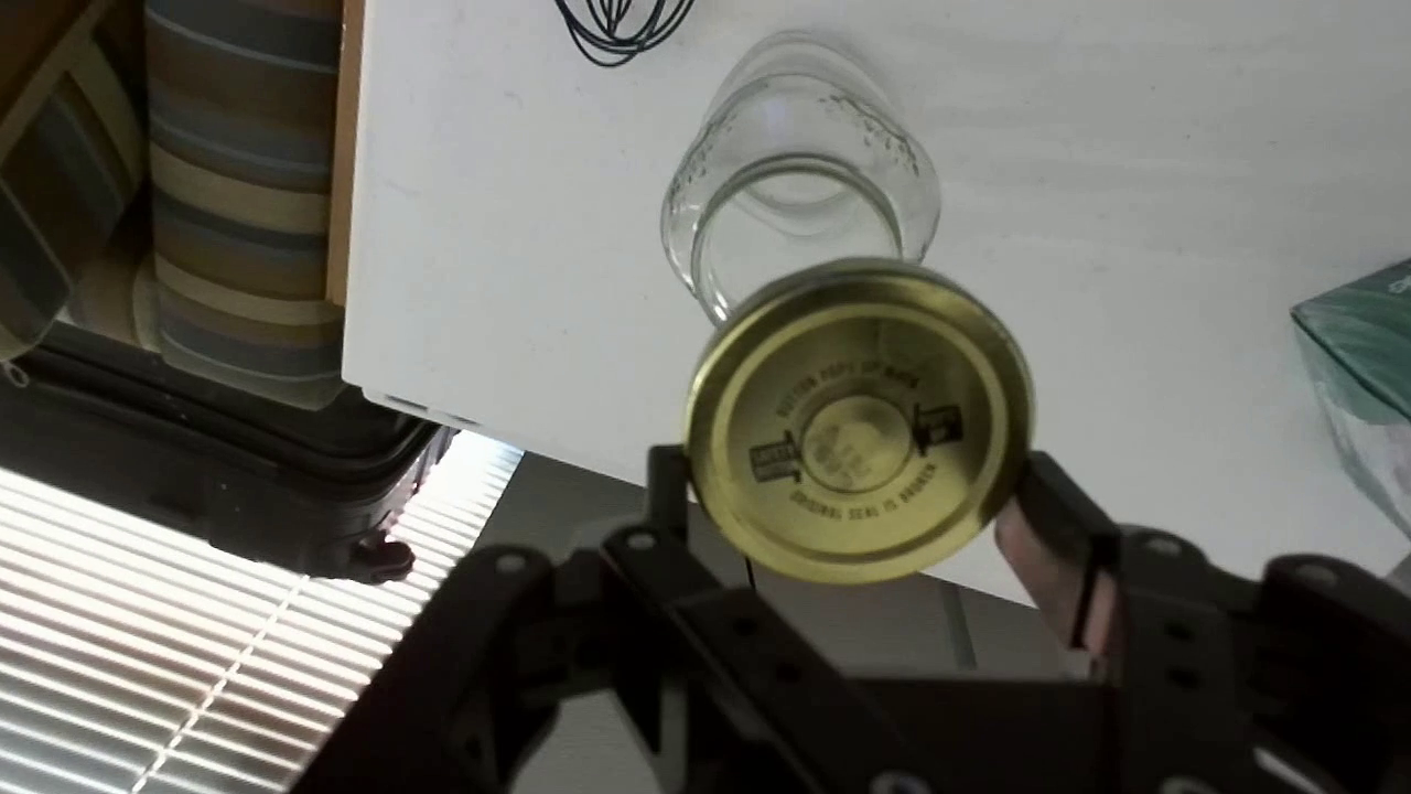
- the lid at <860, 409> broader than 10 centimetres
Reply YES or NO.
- NO
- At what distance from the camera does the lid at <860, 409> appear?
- Estimated at 15 centimetres.
